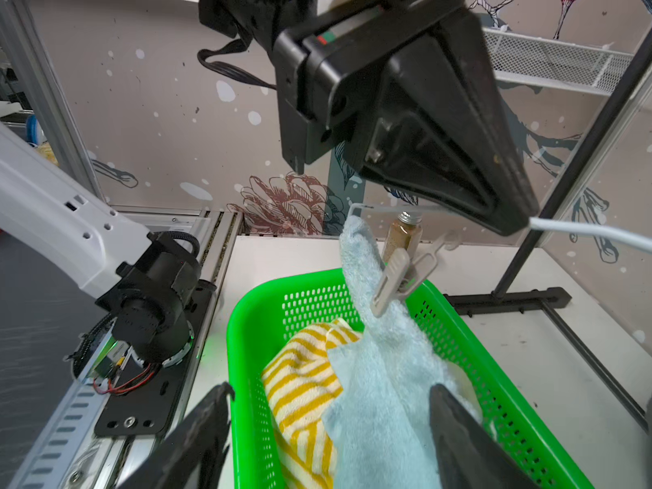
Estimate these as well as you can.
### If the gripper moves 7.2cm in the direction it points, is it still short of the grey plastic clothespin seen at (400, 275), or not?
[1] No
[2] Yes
2

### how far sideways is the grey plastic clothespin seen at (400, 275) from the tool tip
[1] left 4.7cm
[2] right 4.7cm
2

